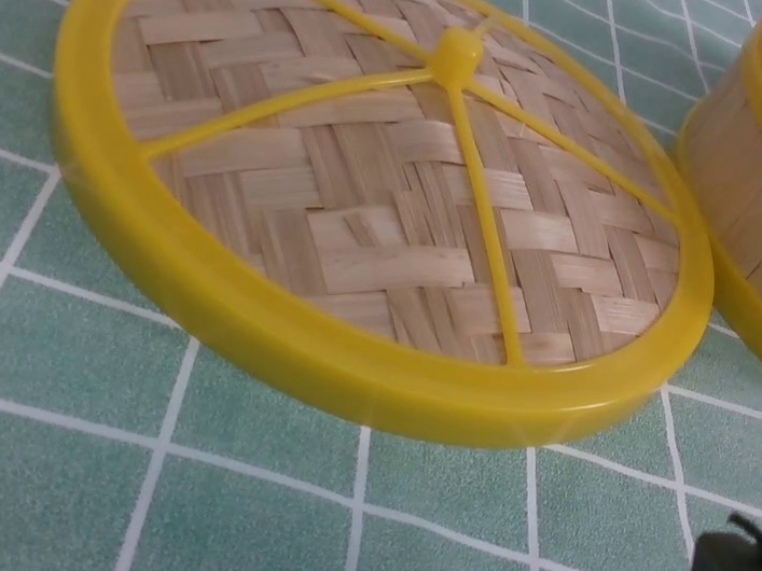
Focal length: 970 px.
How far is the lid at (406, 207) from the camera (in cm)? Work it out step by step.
Actual span ≈ 20.4 cm
Endpoints: (58, 34), (693, 351)
Apparent span = √((693 − 58)² + (351 − 34)²) = 710 px
Depth = focal length × actual span ÷ apparent span = 970 × 20.4 ÷ 710 = 27.9 cm
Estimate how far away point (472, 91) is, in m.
0.298
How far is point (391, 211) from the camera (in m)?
0.260
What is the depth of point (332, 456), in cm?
23.4
